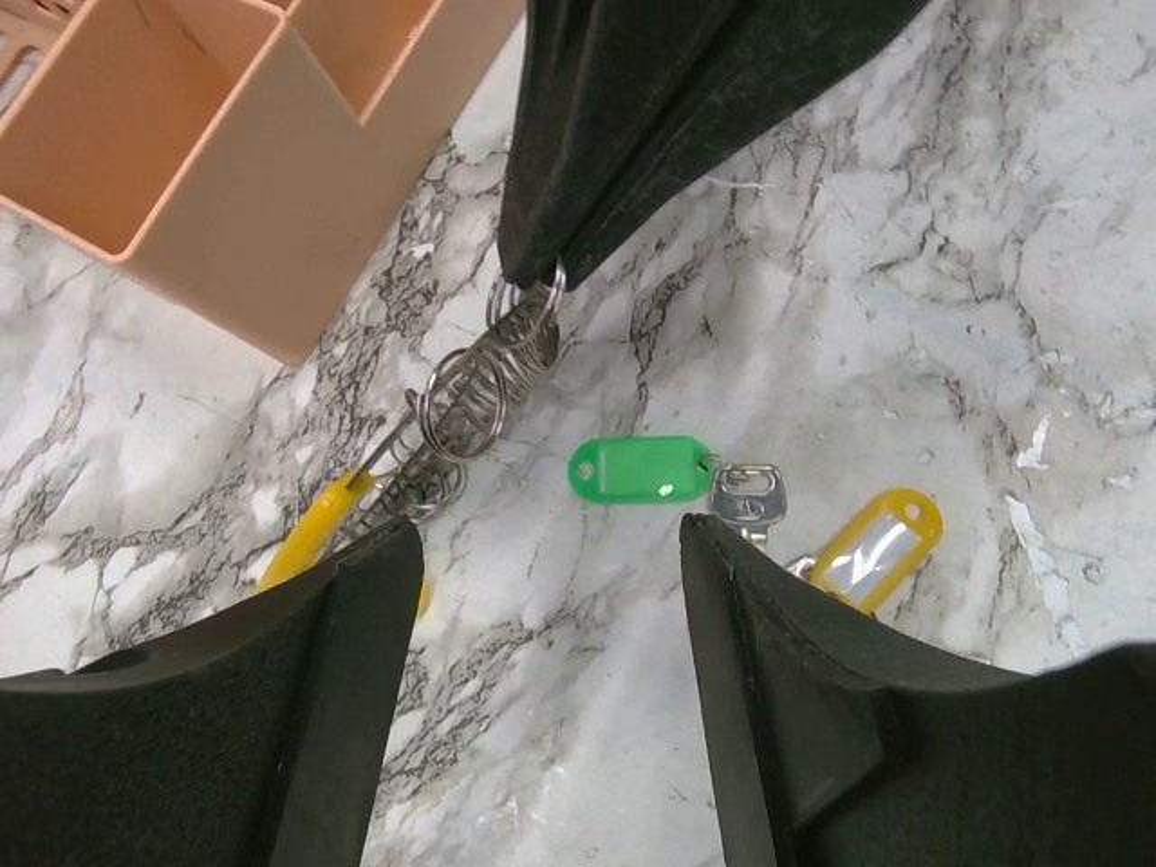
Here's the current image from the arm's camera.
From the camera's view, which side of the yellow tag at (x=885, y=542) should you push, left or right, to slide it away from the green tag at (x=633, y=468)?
left
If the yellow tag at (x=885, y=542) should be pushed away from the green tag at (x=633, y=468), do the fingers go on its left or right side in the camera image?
left
